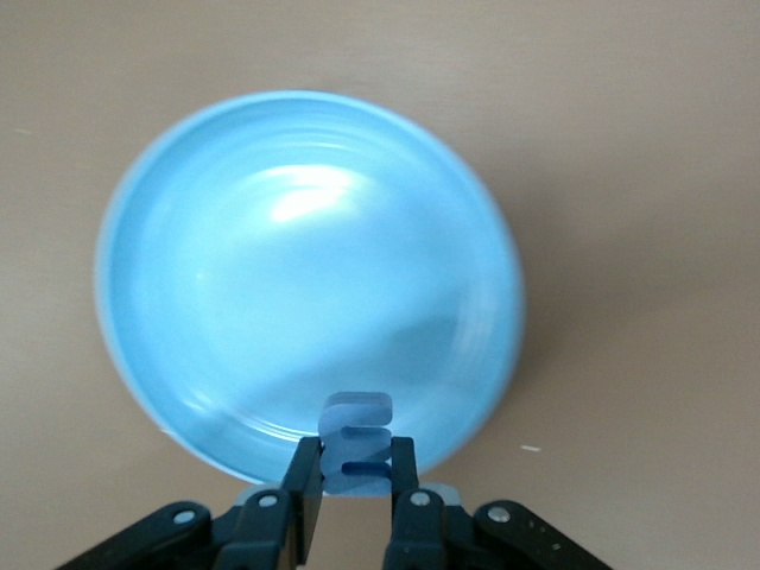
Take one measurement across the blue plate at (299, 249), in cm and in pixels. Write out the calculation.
Actual size: about 19.7 cm
Opposite edges: (98, 298), (518, 268)
Size in the image = sqrt((518 - 98)^2 + (298 - 268)^2) = 421 px
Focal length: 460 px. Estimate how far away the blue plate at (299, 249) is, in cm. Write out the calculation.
Depth = focal length * actual size / size in the image = 460 * 19.7 / 421 = 21.5 cm
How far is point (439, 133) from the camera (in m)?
0.215
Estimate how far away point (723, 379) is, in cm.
24.0
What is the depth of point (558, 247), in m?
0.226
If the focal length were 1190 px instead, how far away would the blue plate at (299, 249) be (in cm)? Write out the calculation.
Depth = focal length * actual size / size in the image = 1190 * 19.7 / 421 = 55.7 cm
